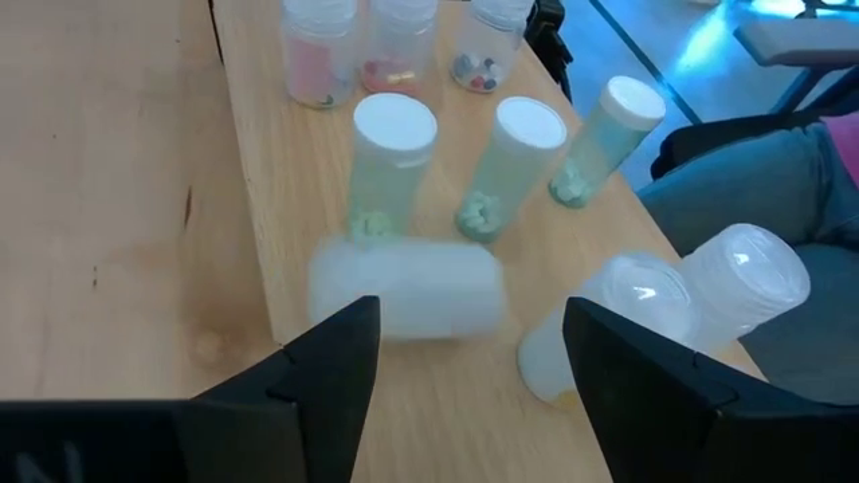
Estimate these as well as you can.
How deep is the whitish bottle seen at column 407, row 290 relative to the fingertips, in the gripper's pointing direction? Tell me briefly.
3.5 centimetres from the fingertips.
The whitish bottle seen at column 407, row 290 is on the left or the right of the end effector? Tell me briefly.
Left, as far as I can tell.
